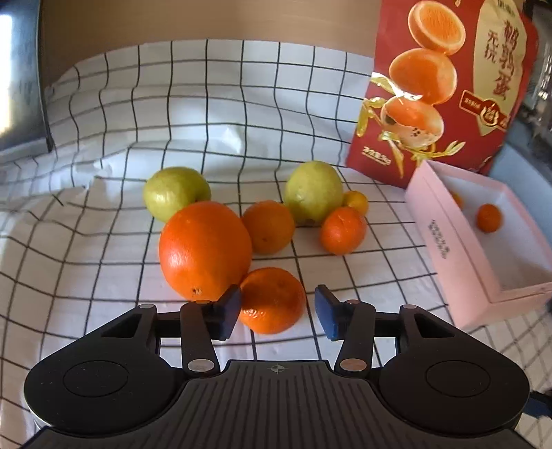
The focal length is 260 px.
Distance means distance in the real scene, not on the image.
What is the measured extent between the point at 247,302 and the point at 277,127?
22.8 cm

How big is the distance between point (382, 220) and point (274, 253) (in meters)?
0.14

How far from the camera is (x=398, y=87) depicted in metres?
0.26

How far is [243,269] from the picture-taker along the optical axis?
0.18 m

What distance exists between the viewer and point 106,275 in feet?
0.65

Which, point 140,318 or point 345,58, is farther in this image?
point 345,58

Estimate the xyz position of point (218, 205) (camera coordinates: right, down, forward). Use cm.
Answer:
(-4.3, -1.6, 18.8)

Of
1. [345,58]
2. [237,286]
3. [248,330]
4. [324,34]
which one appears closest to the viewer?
[237,286]

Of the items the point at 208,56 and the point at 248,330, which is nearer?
the point at 248,330

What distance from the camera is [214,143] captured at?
287 millimetres

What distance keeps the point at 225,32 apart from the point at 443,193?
0.33 meters

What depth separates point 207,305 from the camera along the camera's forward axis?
9.8cm

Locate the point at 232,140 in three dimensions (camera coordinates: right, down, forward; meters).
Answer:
(-0.052, -0.102, 0.288)

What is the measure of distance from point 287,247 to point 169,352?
14.4 cm

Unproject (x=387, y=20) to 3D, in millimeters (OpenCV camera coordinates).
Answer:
(130, -241, 207)

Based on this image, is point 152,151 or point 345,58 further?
point 345,58

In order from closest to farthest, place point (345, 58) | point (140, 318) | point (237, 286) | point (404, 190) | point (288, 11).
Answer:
point (140, 318) < point (237, 286) < point (288, 11) < point (345, 58) < point (404, 190)

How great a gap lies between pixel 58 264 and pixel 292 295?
0.23 m

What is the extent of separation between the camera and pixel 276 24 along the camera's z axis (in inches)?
10.17

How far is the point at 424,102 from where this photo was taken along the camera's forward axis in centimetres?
25.4

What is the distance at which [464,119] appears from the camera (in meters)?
0.25

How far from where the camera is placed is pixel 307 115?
339 millimetres

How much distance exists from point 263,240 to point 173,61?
0.882 ft
